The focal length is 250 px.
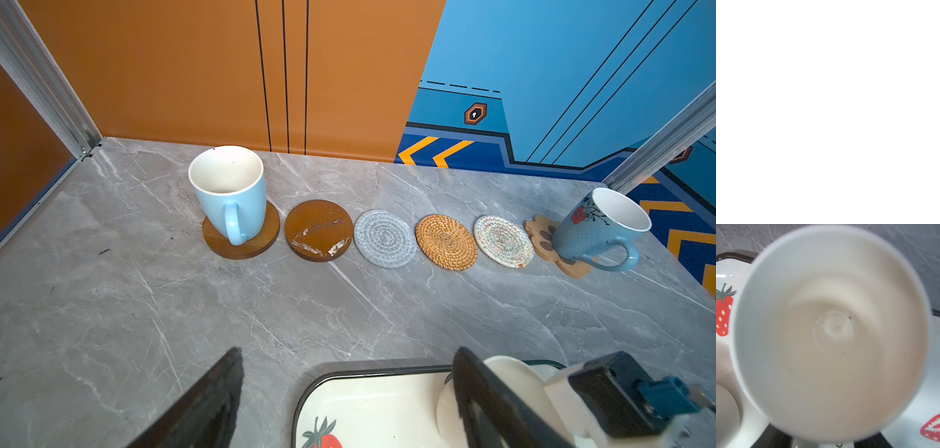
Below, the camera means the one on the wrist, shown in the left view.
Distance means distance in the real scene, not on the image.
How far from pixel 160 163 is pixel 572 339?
27.89 inches

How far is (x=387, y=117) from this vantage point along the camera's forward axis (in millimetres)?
501

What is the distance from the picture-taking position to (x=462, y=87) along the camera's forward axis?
466 millimetres

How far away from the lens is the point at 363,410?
270 mm

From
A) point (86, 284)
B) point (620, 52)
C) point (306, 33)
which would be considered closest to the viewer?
point (86, 284)

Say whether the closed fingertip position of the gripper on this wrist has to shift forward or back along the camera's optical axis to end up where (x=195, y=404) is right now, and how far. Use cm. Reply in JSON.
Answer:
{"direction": "back", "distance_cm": 2.7}

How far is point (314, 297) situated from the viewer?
13.41 inches

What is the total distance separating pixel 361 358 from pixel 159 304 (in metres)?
0.25

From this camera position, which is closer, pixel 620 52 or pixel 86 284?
pixel 86 284

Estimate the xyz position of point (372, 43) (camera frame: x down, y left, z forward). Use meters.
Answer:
(-0.266, -0.037, 0.407)

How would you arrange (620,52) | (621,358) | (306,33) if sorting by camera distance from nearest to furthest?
(621,358), (306,33), (620,52)

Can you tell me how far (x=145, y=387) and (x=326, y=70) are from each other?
47.0 cm

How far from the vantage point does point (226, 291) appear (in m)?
0.33

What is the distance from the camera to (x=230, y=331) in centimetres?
30.1

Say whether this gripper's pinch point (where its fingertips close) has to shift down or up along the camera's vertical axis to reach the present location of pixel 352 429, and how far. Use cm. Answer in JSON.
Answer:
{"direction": "down", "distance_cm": 15.1}

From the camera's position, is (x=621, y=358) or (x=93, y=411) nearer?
(x=621, y=358)

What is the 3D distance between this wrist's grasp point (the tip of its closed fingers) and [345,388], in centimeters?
21.7

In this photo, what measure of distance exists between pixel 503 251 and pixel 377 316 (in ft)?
0.84

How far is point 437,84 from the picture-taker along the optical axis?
0.46 m

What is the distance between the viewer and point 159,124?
484 mm

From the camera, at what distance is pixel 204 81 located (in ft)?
1.42

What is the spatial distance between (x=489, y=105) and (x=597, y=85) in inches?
8.03

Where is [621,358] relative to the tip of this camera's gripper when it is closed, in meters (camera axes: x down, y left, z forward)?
(0.031, -0.174, 0.065)

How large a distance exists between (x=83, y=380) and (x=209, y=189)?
221 millimetres

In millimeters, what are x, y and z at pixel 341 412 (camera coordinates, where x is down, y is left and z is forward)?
(190, 8, 266)

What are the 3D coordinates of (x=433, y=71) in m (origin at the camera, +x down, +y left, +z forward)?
(-0.245, -0.149, 0.444)
